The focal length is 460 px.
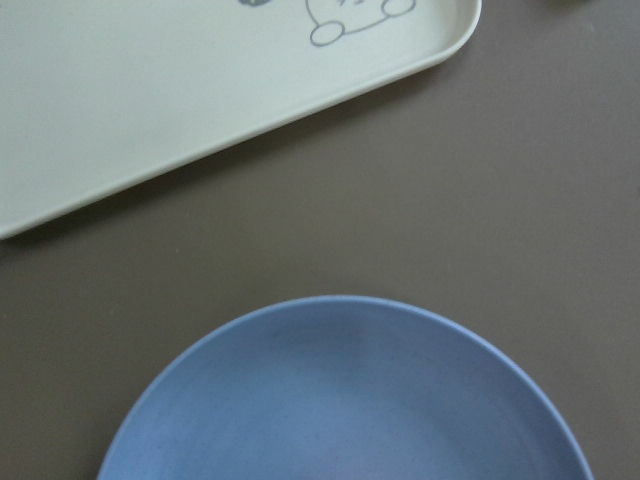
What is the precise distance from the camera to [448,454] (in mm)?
219

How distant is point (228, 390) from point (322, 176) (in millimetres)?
116

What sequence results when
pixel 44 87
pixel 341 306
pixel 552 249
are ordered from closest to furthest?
pixel 341 306 → pixel 552 249 → pixel 44 87

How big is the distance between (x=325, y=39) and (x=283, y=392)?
18.5cm

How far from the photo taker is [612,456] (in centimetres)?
22.0

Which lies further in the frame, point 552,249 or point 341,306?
point 552,249

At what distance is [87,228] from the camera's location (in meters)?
0.246

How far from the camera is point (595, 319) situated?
8.97 inches

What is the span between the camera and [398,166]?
0.792 ft

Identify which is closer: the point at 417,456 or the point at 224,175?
the point at 417,456

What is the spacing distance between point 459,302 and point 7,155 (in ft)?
0.827

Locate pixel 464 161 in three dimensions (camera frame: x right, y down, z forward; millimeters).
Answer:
(74, -40, 240)

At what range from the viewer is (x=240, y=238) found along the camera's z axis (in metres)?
0.241

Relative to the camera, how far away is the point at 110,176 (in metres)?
0.244

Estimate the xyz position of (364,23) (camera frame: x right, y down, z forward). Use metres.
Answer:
(0.023, -0.116, 0.249)

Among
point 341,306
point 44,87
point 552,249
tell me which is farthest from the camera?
point 44,87

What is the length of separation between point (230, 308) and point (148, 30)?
0.524 feet

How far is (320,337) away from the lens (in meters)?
0.219

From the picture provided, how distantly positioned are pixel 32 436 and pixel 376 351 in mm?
180

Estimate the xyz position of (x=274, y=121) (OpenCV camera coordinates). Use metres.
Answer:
(-0.024, -0.061, 0.240)

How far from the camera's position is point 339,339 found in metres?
0.219

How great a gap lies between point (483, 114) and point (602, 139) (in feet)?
0.203
